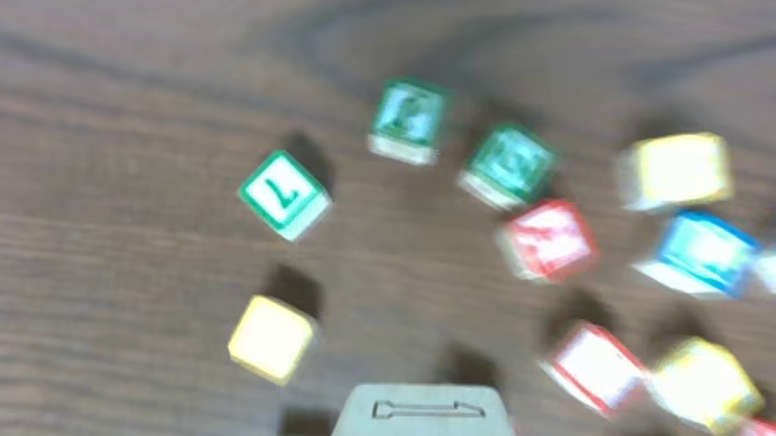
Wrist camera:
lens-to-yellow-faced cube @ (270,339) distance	0.25 meters
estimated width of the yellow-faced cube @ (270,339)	0.03 meters
